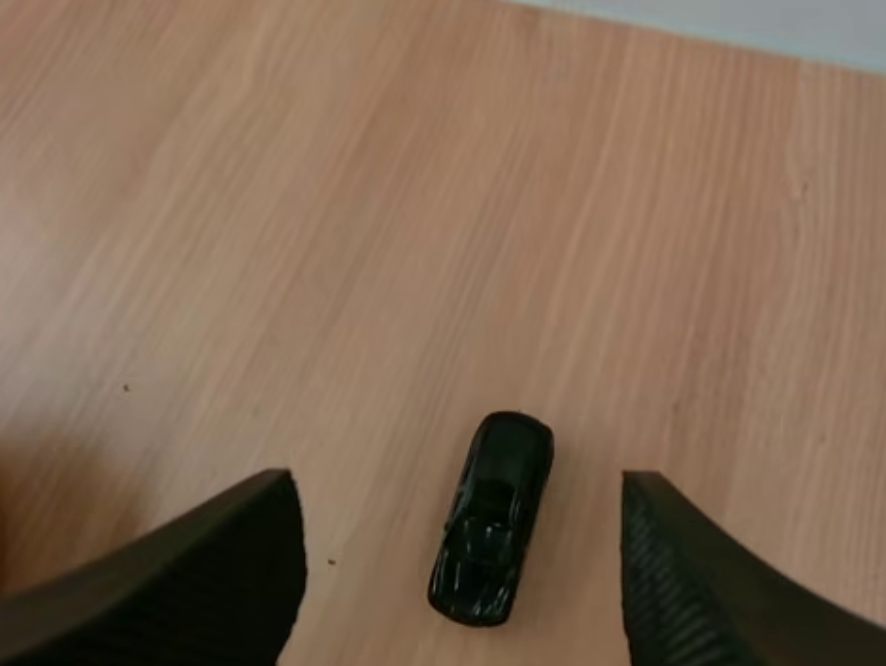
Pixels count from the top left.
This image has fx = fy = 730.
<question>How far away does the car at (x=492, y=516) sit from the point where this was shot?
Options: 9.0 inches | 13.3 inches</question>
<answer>9.0 inches</answer>
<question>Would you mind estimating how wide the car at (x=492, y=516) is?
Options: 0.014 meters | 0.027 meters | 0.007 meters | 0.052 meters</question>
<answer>0.027 meters</answer>
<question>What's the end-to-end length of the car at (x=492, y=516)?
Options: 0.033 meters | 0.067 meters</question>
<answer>0.067 meters</answer>
